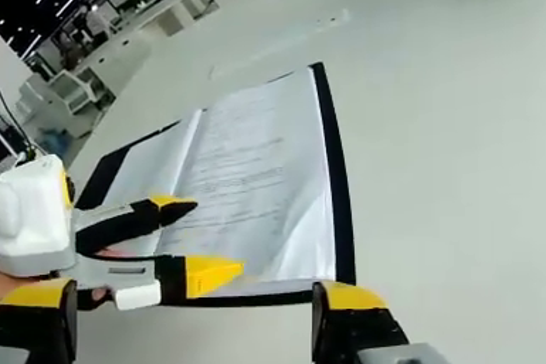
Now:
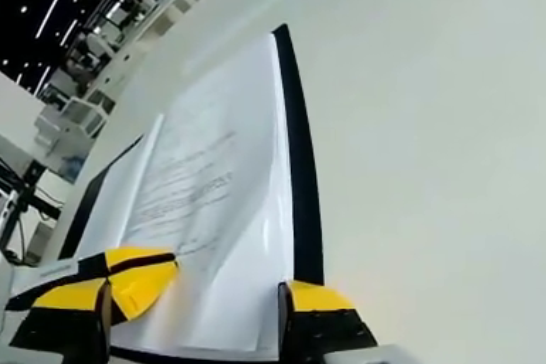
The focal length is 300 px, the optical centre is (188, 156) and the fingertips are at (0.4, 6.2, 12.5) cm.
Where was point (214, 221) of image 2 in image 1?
[273, 200]
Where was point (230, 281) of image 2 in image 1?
[283, 259]
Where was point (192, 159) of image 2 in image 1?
[242, 151]
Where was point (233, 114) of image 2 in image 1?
[280, 125]
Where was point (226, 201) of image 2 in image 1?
[281, 187]
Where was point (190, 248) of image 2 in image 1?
[251, 216]
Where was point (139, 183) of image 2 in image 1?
[184, 163]
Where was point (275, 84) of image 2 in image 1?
[315, 111]
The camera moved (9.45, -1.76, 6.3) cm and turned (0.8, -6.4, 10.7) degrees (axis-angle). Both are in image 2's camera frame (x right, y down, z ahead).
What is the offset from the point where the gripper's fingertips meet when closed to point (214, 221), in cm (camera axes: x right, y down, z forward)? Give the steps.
Same point in image 1: (273, 200)
Lens distortion: small
Without the rotation = (273, 200) rotated by (-0.8, 6.4, -10.7) degrees = (318, 186)
Shift in x = 318 - 214 = 104 px
Pixels from centre = 318 - 188 = 130 px
Depth = (focal length * move right - pixels from centre * move ahead) / shift = (300 * 9.45 - 130 * 6.3) / 104 = (2835 - 819) / 104 = 2016 / 104 = 19.4 cm
Right of the camera: about 1.8 cm
Down from the camera: about 4.3 cm
Offset = (right, down, depth) - fingertips = (1.8, 4.3, 19.4) - (0.4, 6.2, 12.5) = (1.4, -1.9, 6.9) cm
Between the fingers? no
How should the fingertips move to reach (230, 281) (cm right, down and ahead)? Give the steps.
Same point in image 1: (283, 259)
Lens distortion: too large to triangulate
Depth by eye: about 14.5 cm
Right of the camera: about 2.2 cm
Down from the camera: about 6.5 cm
Offset = (right, down, depth) - fingertips = (2.2, 6.5, 14.5) - (0.4, 6.2, 12.5) = (1.8, 0.3, 2.0) cm
Between the fingers? no
